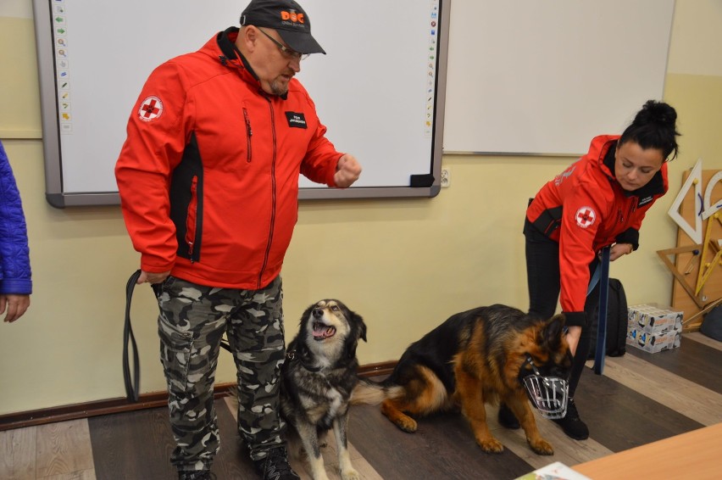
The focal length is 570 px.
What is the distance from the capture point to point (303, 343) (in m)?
2.14

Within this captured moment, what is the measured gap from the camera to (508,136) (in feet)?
10.5

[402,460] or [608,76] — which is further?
[608,76]

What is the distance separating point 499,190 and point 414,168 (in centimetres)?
60

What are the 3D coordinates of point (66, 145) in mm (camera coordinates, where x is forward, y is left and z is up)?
(2258, 1176, 377)

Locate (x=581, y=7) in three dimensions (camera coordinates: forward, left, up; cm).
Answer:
(323, -126, 133)

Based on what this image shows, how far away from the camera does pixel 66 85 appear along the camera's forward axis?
7.25 ft

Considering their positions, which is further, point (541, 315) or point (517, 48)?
point (517, 48)

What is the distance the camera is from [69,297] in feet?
7.91

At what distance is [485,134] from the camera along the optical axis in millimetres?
3115

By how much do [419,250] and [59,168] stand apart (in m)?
1.77

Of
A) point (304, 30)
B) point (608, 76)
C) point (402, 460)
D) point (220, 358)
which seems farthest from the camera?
point (608, 76)

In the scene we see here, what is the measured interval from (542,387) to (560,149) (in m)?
1.80

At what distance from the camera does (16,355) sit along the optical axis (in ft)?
7.77

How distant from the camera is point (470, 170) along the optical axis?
3.14 meters

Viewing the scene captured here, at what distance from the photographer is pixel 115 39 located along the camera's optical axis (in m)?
2.25

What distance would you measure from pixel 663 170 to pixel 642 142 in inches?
13.0

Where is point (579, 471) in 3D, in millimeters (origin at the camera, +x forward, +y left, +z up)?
(1195, -461, -490)

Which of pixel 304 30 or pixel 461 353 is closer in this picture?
pixel 304 30

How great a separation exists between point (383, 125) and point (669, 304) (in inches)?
103

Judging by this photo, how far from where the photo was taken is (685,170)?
153 inches

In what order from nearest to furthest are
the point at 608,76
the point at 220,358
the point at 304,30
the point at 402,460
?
1. the point at 304,30
2. the point at 402,460
3. the point at 220,358
4. the point at 608,76

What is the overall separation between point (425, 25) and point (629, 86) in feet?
4.93
